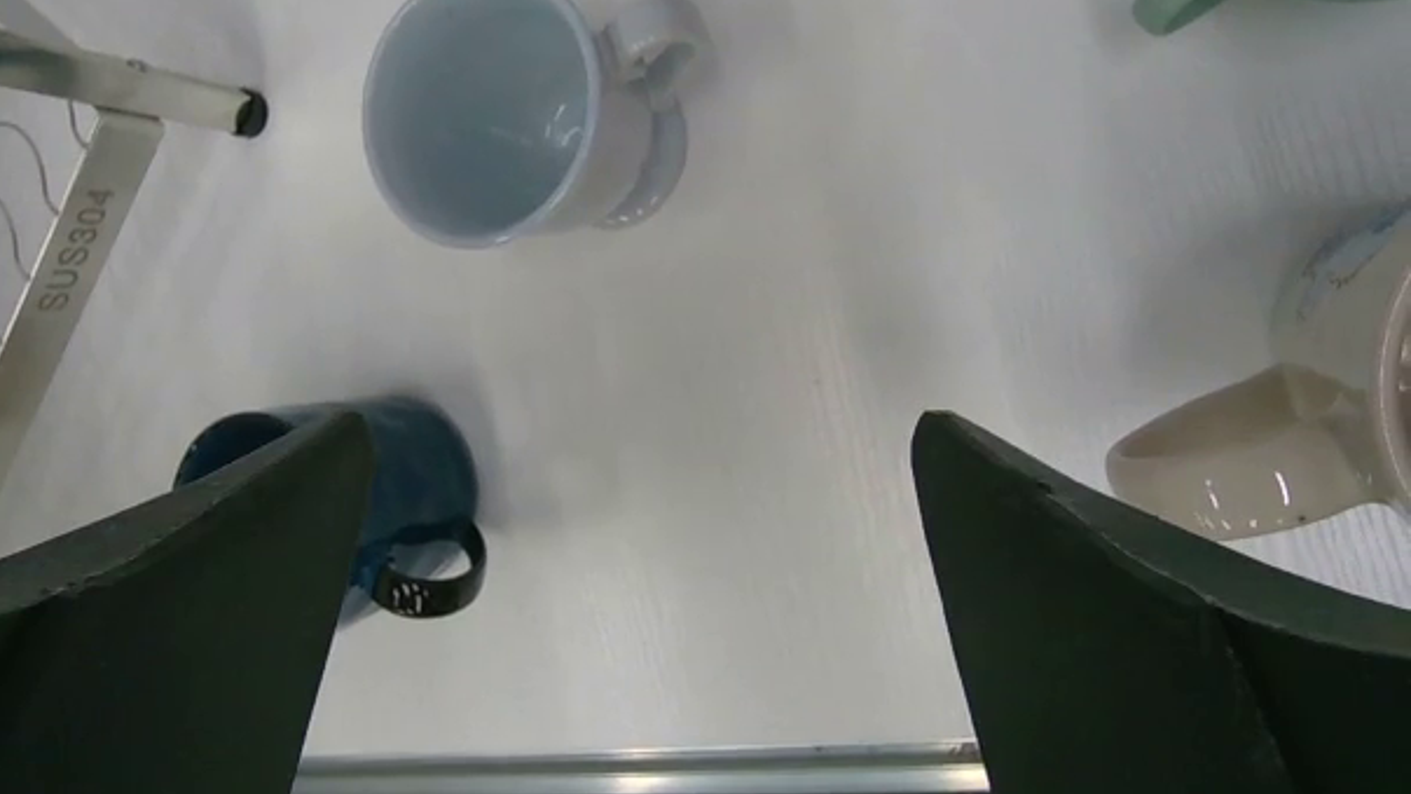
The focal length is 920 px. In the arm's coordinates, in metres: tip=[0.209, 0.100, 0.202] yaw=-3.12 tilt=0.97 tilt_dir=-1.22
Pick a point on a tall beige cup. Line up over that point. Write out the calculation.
Tall beige cup: at (1295, 446)
Spot straight below the gripper: (875, 375)
Gap right in the picture ≈ 0.104 m
Gap up in the picture ≈ -0.005 m
Picture right, in the arm's axes = (cos(yaw), sin(yaw)) = (cos(-3.12), sin(-3.12)) = (-1.000, -0.022)
Picture up, in the arm's axes = (-sin(yaw), cos(yaw)) = (0.022, -1.000)
Move = gap right · picture right + gap up · picture up = 0.104 · (-1.000, -0.022) + (-0.005) · (0.022, -1.000) = (-0.104, 0.003) m
Goal = tip + move = (0.209, 0.100) + (-0.104, 0.003) = (0.105, 0.103) m
Distance to move = √((-0.104)² + 0.003²) = 0.104 m
Already lined up (within 0.02 m)? 0.104 ≥ 0.02, so no
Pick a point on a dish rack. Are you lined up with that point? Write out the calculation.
Dish rack: at (36, 129)
Spot straight below the gripper: (875, 375)
Gap right in the picture ≈ -0.387 m
Gap up in the picture ≈ 0.108 m
Picture right, in the arm's axes = (cos(yaw), sin(yaw)) = (cos(-3.12), sin(-3.12)) = (-1.000, -0.022)
Picture up, in the arm's axes = (-sin(yaw), cos(yaw)) = (0.022, -1.000)
Move = gap right · picture right + gap up · picture up = -0.387 · (-1.000, -0.022) + 0.108 · (0.022, -1.000) = (0.389, -0.099) m
Goal = tip + move = (0.209, 0.100) + (0.389, -0.099) = (0.598, 0.001) m
Distance to move = √(0.389² + (-0.099)²) = 0.401 m
Lined up (within 0.02 m)? 0.401 ≥ 0.02, so no
